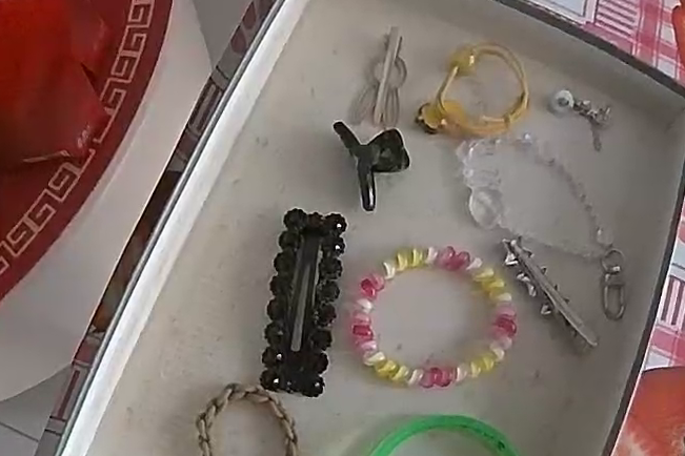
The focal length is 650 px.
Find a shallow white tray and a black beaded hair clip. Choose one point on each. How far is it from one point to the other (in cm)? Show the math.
Shallow white tray: pixel (184, 336), depth ~ 28.2 cm
Black beaded hair clip: pixel (313, 242), depth ~ 27.7 cm
Difference across the image ~ 6.9 cm
Depth difference = 28.2 - 27.7 = 0.5 cm
Total distance = sqrt(difference across the image**2 + depth difference**2) = sqrt(6.9**2 + 0.5**2) = 6.9 cm
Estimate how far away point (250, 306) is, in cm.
28.2
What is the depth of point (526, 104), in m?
0.281
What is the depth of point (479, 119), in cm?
28.7
